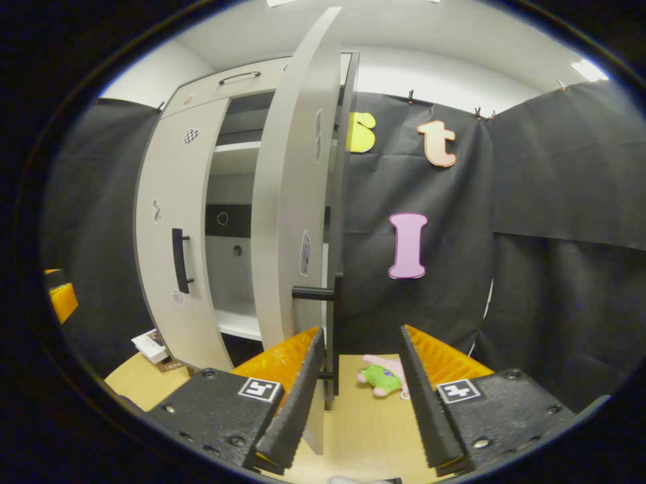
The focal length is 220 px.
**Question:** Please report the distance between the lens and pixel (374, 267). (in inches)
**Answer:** I'd say 12.4 inches.

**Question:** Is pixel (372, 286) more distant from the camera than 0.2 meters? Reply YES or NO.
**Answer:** YES

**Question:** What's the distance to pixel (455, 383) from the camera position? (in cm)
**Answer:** It's roughly 5.1 centimeters from the lens.

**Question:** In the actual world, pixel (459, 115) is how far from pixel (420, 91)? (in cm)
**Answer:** They're about 8.9 centimeters apart.

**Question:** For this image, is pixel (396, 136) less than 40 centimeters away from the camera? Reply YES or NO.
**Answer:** YES

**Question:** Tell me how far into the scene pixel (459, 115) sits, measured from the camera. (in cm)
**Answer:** Roughly 26.8 centimeters.

